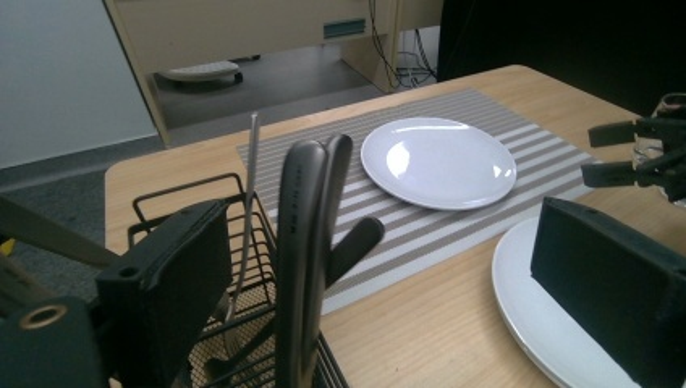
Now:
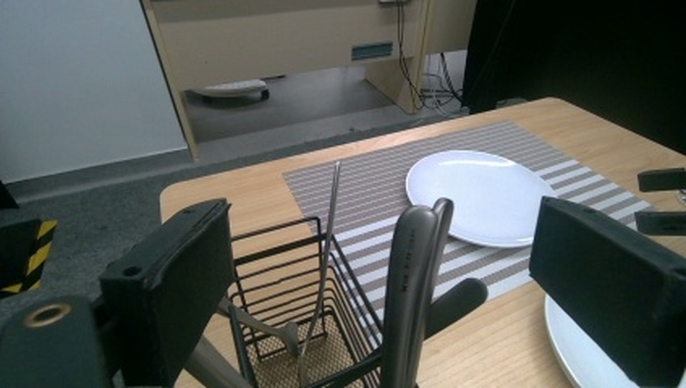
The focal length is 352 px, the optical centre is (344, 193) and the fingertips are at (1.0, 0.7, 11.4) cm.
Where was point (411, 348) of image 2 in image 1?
[308, 295]
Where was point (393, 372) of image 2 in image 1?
[291, 321]
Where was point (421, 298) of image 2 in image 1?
[315, 241]
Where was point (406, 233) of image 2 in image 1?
[293, 169]
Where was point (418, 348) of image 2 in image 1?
[318, 296]
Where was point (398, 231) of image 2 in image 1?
[286, 168]
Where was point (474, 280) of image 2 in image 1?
[373, 220]
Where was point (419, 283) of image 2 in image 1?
[311, 225]
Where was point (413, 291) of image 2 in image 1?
[305, 233]
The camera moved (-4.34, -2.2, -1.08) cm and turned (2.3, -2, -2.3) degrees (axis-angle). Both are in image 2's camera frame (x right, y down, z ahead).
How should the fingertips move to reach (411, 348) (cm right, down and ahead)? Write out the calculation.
Match in image 1: (308, 295)
Lens distortion: small
Without the rotation = (308, 295) rotated by (-2.3, 2, 2.3) degrees = (316, 309)
Disparity in x = 316 - 411 = -95 px
Pixels from centre = 316 - 344 = -28 px
Depth = (focal length · move right - pixels from centre · move ahead) / disparity = (352 · (-4.34) - (-28) · (-1.08)) / (-95) = (-1527.68 - 30.24) / (-95) = -1557.92 / (-95) = 16.4 cm
Right of the camera = (x - centre x) · depth / focal length = (411 - 344) · 16.4 / 352 = 3.1 cm
Down from the camera = (y - centre y) · depth / focal length = (348 - 193) · 16.4 / 352 = 7.2 cm
Offset = (right, down, depth) - fingertips = (3.1, 7.2, 16.4) - (1.0, 0.7, 11.4) = (2.1, 6.5, 5.0) cm
Between the fingers? no
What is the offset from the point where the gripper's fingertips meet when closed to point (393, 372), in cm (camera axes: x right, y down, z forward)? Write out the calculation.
Match in image 1: (291, 321)
Lens distortion: small
Without the rotation = (291, 321) rotated by (-2.3, 2, 2.3) degrees = (297, 335)
Disparity in x = 297 - 393 = -96 px
Pixels from centre = 297 - 344 = -47 px
Depth = (focal length · move right - pixels from centre · move ahead) / disparity = (352 · (-4.34) - (-47) · (-1.08)) / (-96) = (-1527.68 - 50.76) / (-96) = -1578.44 / (-96) = 16.4 cm
Right of the camera = (x - centre x) · depth / focal length = (393 - 344) · 16.4 / 352 = 2.3 cm
Down from the camera = (y - centre y) · depth / focal length = (372 - 193) · 16.4 / 352 = 8.3 cm
Offset = (right, down, depth) - fingertips = (2.3, 8.3, 16.4) - (1.0, 0.7, 11.4) = (1.3, 7.6, 5.0) cm
Between the fingers? no
